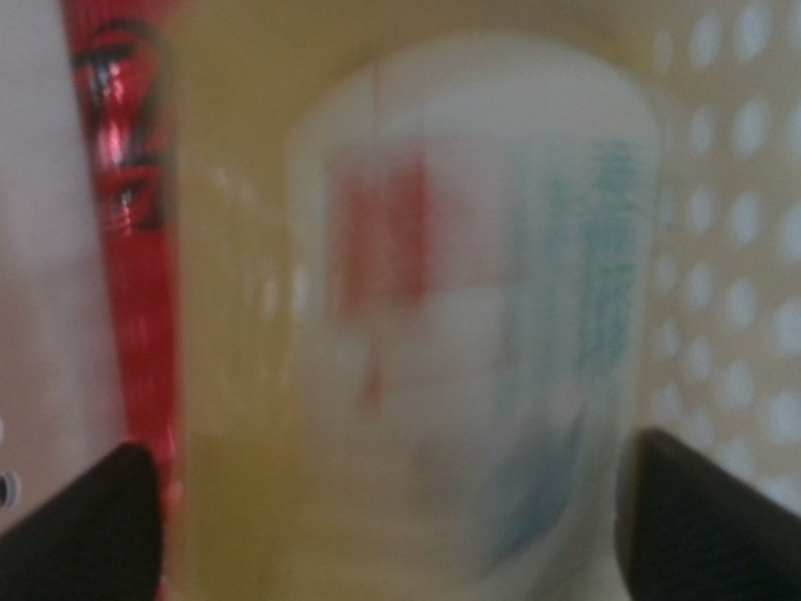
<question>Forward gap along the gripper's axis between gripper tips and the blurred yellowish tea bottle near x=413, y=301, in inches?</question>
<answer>3.5</answer>
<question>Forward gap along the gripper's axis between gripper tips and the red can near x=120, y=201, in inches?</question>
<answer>3.8</answer>
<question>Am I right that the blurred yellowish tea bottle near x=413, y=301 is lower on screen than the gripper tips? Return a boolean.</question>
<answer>False</answer>
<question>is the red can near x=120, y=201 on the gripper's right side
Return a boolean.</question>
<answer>False</answer>
